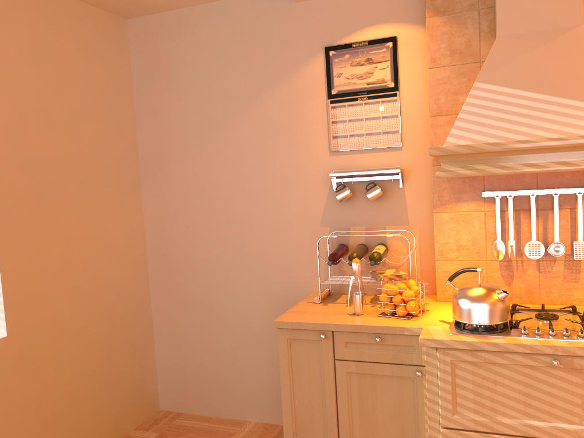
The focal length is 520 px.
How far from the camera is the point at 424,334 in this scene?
7.31ft

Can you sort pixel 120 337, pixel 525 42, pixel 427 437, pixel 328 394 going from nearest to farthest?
pixel 525 42, pixel 427 437, pixel 328 394, pixel 120 337

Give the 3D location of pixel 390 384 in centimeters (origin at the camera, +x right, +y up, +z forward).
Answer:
(46, -78, 243)

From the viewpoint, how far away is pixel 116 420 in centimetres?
324

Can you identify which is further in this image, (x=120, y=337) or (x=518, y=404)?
(x=120, y=337)

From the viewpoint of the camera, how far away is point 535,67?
2.18 meters

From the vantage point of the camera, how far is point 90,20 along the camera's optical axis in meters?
3.12

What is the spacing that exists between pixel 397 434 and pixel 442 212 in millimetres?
1124

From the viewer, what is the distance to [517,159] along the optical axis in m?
2.08

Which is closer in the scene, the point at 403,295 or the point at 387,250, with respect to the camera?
the point at 403,295

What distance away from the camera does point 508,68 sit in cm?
222

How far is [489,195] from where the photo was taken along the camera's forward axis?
2.57 metres

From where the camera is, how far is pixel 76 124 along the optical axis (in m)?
2.99

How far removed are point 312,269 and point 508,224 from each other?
3.77 feet

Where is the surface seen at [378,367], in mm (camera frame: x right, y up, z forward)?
(410, -702, 2434)

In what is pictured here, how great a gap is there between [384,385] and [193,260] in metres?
1.57

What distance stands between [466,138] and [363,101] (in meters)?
0.90

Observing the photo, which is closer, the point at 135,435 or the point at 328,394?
the point at 328,394

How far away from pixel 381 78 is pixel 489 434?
1.86 meters

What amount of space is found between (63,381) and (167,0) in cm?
230

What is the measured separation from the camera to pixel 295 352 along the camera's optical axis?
8.50 ft

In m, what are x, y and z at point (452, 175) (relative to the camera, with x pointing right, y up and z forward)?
(0.67, 0.18, 2.15)

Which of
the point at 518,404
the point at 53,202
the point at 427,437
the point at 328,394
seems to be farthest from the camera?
the point at 53,202
